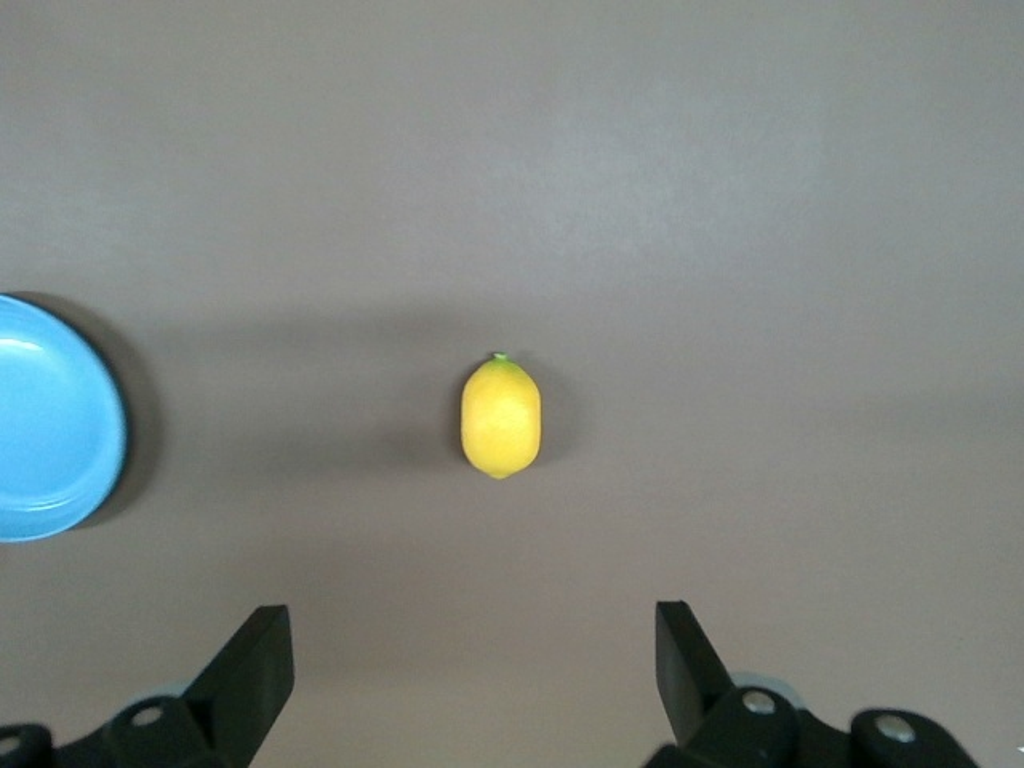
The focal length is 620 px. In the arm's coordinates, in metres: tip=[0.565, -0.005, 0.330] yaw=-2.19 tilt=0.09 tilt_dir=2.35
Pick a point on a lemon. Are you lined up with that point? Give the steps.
Lemon: pixel (501, 420)
Spot straight below the gripper: (502, 391)
Gap right in the picture: about -0.001 m
Gap up in the picture: about -0.019 m
Picture right, in the arm's axes = (cos(yaw), sin(yaw)) = (cos(-2.19), sin(-2.19)) = (-0.580, -0.814)
Picture up, in the arm's axes = (-sin(yaw), cos(yaw)) = (0.814, -0.580)
Move = gap right * picture right + gap up * picture up = -0.001 * (-0.580, -0.814) + (-0.019) * (0.814, -0.580) = (-0.015, 0.012) m
Target = tip + move = (0.565, -0.005) + (-0.015, 0.012) = (0.550, 0.007) m
Distance to move = sqrt((-0.015)^2 + 0.012^2) = 0.019 m
Lined up (within 0.02 m)? 0.019 < 0.02, so yes
